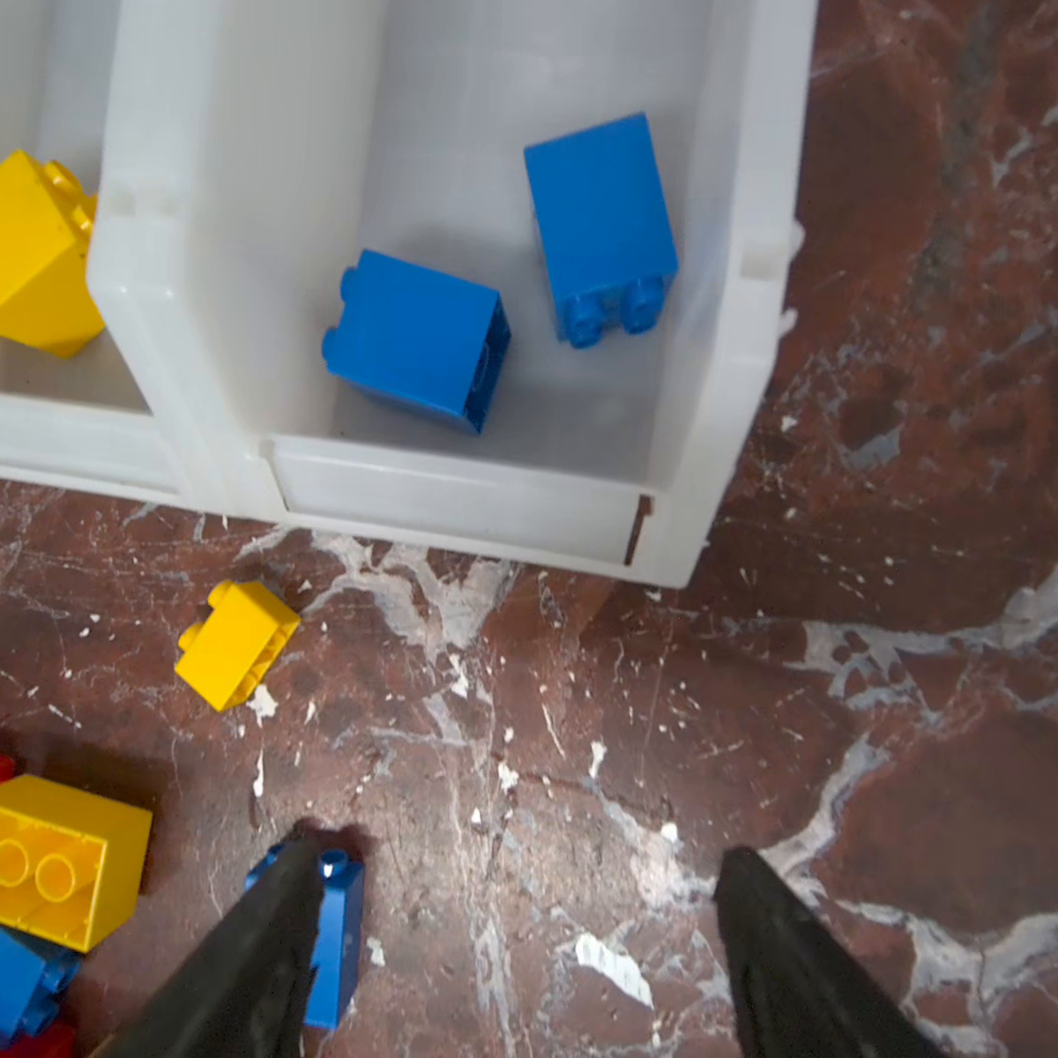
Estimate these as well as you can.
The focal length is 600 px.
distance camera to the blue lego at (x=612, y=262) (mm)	149
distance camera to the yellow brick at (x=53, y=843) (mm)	181
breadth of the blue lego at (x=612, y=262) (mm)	32
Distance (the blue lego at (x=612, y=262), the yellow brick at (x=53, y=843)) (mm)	226
